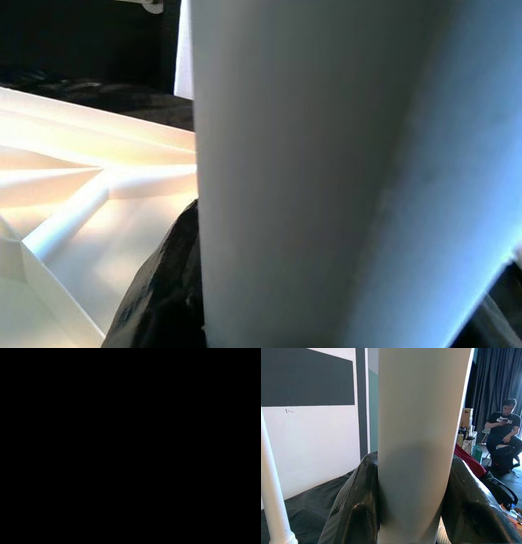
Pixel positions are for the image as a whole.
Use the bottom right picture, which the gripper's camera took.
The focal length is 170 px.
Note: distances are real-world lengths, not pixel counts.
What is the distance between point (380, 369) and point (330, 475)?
2.848 feet

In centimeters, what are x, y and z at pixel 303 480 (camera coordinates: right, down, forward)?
(-40.8, 15.8, 74.2)

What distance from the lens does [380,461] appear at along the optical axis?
65mm

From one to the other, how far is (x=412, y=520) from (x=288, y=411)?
2.424 ft

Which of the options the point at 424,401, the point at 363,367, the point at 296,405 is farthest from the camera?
the point at 363,367

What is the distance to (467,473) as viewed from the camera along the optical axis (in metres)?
0.07

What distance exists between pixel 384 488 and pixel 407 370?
0.146 feet

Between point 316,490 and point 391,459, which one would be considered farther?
point 316,490

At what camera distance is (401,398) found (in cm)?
5.7

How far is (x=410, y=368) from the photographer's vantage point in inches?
2.15

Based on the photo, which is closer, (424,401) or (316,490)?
(424,401)

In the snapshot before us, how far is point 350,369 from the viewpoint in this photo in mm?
871

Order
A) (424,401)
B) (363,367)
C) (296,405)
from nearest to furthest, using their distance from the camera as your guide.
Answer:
(424,401) → (296,405) → (363,367)

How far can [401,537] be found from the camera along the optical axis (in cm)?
7.0

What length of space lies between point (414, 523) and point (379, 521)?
15 millimetres

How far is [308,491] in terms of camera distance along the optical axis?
730 mm

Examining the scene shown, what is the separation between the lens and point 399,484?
0.203ft

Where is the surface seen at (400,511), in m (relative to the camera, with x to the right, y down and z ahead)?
(0.003, 0.026, 0.066)

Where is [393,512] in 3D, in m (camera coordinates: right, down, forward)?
(0.000, 0.027, 0.067)

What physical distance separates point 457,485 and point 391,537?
37mm

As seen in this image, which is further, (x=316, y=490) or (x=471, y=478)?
(x=316, y=490)

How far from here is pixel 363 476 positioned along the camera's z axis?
0.215ft
